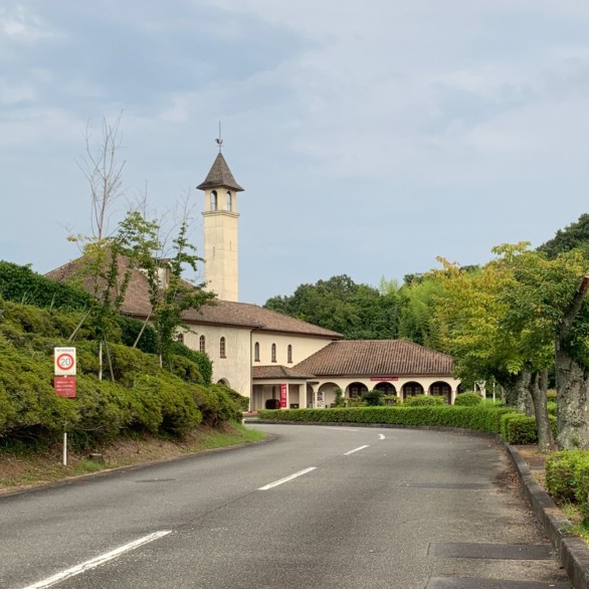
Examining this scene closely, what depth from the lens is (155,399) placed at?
24371 mm

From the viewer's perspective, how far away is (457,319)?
1358 inches

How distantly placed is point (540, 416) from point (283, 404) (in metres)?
52.2

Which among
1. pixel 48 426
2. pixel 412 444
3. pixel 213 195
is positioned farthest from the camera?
pixel 213 195

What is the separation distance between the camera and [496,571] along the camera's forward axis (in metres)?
8.45

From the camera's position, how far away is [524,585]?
7794 mm

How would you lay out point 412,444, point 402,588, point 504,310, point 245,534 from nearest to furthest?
point 402,588 < point 245,534 < point 504,310 < point 412,444

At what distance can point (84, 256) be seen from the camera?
30.3m

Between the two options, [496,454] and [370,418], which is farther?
[370,418]

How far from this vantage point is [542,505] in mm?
11804

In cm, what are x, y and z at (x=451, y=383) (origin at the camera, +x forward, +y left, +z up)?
(7198, -1219, -689)

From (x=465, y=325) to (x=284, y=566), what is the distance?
24.3 m

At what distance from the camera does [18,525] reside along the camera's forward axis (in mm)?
11477

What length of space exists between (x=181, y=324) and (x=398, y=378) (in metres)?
42.3

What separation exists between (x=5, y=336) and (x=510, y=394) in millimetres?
22807

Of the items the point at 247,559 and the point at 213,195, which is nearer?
the point at 247,559

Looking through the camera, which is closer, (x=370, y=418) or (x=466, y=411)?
(x=466, y=411)

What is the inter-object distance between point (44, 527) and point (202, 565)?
3.34 m

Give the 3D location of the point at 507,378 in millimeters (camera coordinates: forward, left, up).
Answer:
(35176, -8076, -3187)

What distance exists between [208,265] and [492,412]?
126 ft

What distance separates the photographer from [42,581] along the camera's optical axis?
7835mm

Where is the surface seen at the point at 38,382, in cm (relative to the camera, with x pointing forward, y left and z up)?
(1858, 495, -172)

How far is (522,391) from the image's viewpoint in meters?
32.5
